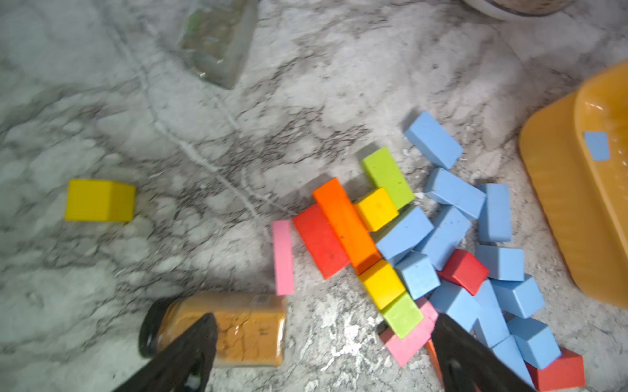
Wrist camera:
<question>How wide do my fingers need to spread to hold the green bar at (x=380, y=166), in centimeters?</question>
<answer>3.0 cm</answer>
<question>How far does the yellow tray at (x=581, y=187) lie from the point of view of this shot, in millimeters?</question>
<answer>207 mm</answer>
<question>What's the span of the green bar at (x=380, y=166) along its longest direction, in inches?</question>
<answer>2.3 in</answer>
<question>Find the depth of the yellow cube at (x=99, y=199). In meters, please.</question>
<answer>0.169 m</answer>
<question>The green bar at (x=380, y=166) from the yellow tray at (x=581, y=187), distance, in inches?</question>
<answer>7.4 in</answer>
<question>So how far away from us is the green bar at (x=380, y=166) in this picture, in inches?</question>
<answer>8.6 in</answer>
